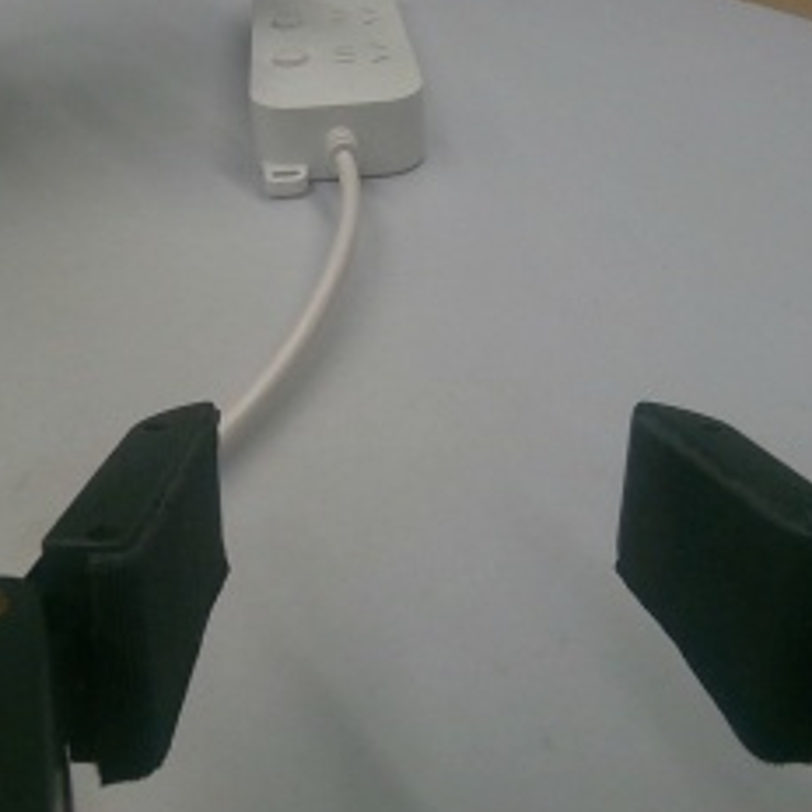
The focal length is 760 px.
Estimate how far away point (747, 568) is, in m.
0.08
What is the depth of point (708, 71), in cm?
35.8
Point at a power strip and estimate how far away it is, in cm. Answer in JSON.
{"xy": [337, 75], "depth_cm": 29.6}
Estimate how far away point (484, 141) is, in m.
0.32
